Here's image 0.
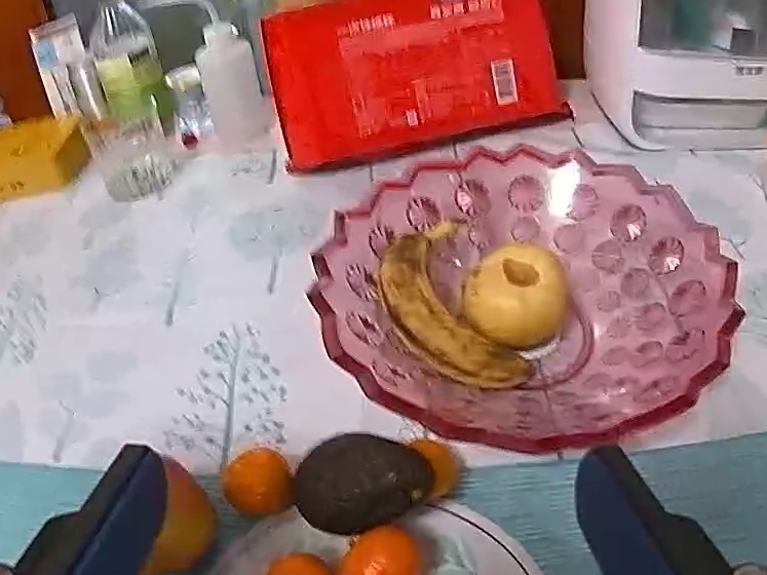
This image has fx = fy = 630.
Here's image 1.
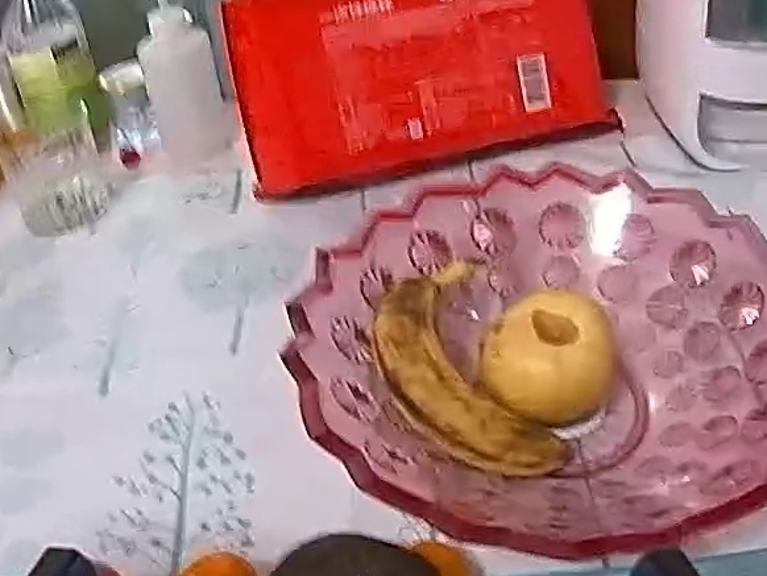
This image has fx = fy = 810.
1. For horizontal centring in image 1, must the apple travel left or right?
left
